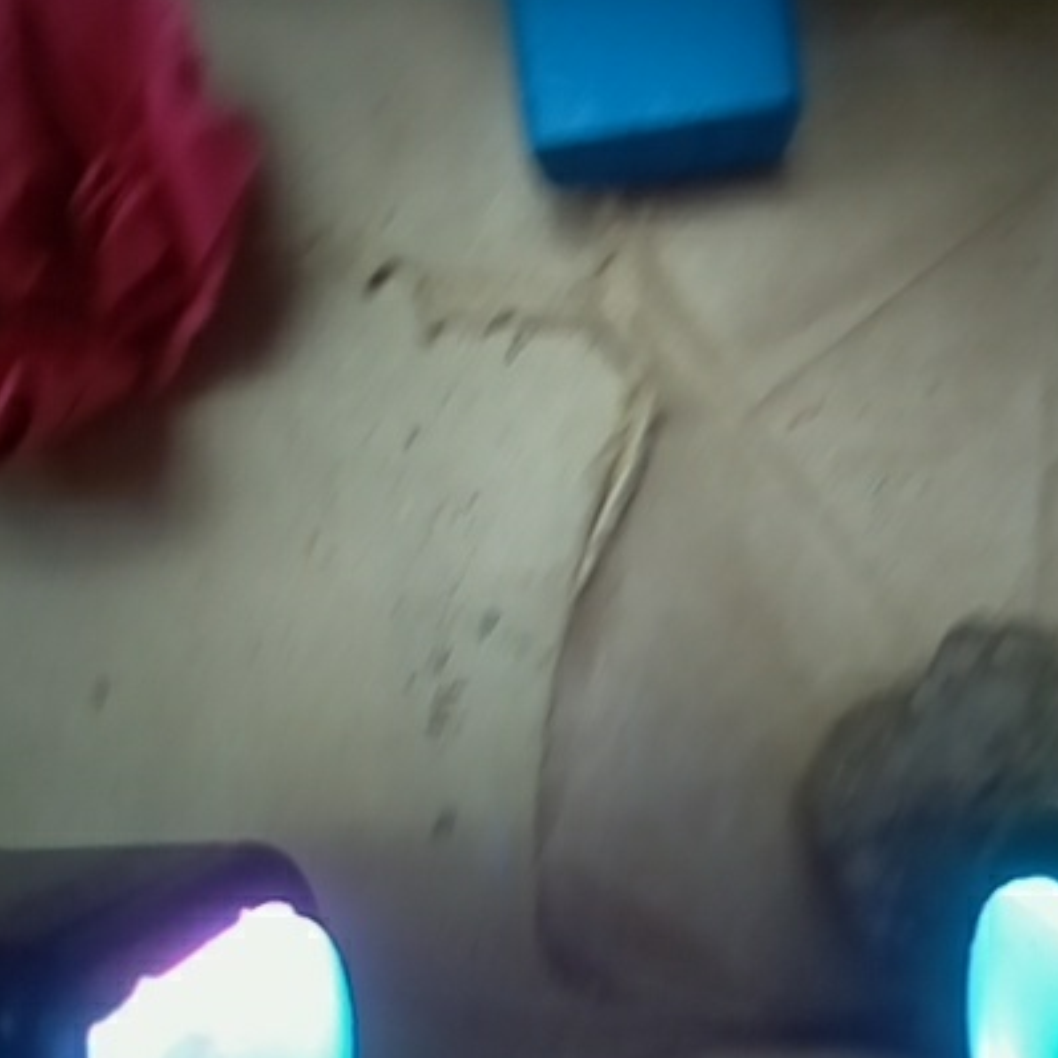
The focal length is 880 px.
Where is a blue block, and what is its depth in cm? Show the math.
Pixel: (655, 43)
Edges: (517, 62), (796, 62)
Size in the image = 796 − 517 = 279 px
Real size ≈ 3.0 cm
Depth = focal length × real size ÷ size in the image = 880 × 3.0 ÷ 279 = 9.5 cm
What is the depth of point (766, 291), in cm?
11.1
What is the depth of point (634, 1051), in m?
0.112
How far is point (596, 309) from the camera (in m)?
0.112
